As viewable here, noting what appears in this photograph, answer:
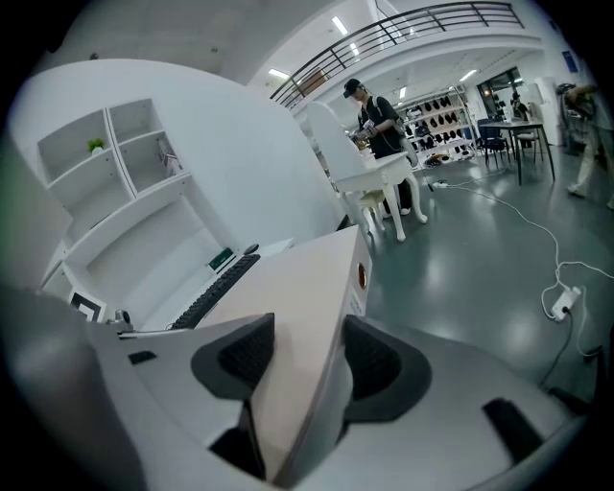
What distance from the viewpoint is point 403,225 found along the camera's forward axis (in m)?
1.471

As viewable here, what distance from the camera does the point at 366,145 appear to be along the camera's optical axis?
3.594 feet

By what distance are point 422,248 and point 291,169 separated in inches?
61.07

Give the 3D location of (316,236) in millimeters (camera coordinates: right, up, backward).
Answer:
(59, 106, -1639)

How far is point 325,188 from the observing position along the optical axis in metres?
2.043

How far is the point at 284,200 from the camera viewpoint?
1.339 metres

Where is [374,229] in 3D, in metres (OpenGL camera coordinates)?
(0.796, 0.200, -1.718)

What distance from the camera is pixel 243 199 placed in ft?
3.286

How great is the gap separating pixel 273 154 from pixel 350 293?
1618mm

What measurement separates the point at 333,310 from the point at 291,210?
4.480 feet

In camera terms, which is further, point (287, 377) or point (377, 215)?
point (377, 215)

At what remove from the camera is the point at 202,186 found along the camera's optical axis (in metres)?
0.605

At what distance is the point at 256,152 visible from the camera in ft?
3.792

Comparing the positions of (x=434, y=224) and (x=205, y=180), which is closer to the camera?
(x=205, y=180)

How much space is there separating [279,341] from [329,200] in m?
2.114

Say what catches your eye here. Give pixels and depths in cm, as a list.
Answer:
- box [287, 297]: 12.2 cm

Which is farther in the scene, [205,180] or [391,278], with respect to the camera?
[391,278]

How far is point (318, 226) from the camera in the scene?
170.7 centimetres
